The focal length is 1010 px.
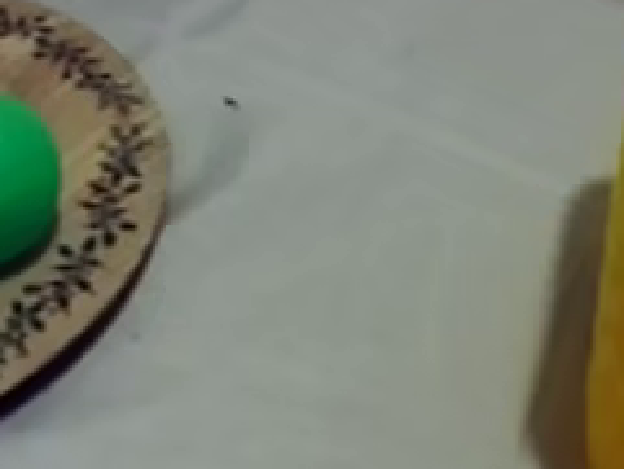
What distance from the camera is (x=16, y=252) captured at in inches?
13.65

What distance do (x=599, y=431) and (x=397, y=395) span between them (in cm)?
7.3

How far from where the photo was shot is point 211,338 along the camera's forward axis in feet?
1.17

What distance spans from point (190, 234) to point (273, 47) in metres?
0.15

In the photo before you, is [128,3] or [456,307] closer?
[456,307]

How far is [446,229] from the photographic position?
16.58 inches

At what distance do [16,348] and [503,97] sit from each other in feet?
0.95

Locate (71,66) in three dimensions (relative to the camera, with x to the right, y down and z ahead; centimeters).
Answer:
(-11.2, -7.7, 45.1)

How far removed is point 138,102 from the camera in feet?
1.43

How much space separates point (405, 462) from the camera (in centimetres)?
33.0

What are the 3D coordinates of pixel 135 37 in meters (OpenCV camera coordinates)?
(-0.089, -0.098, 0.491)

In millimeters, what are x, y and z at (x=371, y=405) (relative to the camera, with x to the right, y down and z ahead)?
(20, 59, 345)

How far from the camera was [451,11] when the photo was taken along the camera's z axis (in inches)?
22.19

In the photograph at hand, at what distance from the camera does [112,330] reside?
35.1 cm

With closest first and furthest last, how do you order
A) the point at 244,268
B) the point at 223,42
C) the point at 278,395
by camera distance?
the point at 278,395 → the point at 244,268 → the point at 223,42

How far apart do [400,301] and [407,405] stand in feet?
0.16

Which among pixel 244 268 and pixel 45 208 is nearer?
pixel 45 208

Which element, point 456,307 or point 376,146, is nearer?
point 456,307

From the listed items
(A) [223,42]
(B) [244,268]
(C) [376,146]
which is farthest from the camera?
(A) [223,42]

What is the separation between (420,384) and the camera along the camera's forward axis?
14.01 inches

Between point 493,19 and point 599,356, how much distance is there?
304mm

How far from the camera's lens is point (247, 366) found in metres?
0.35

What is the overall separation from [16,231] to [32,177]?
0.02m
